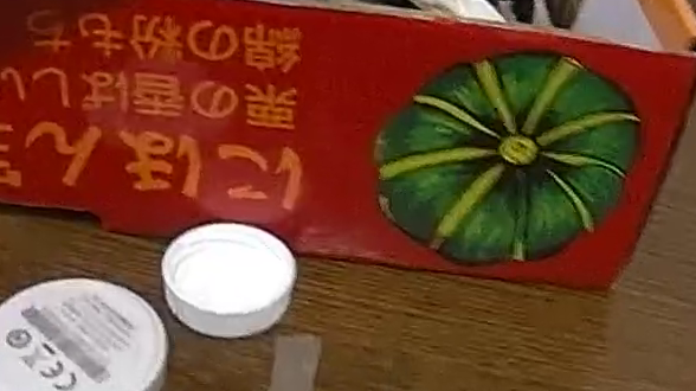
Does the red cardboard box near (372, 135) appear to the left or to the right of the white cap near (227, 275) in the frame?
right
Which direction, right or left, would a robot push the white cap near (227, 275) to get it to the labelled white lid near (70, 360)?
left
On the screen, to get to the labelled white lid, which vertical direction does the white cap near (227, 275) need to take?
down
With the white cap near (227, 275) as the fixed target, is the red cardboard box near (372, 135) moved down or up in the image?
down
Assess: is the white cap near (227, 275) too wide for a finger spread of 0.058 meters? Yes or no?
no
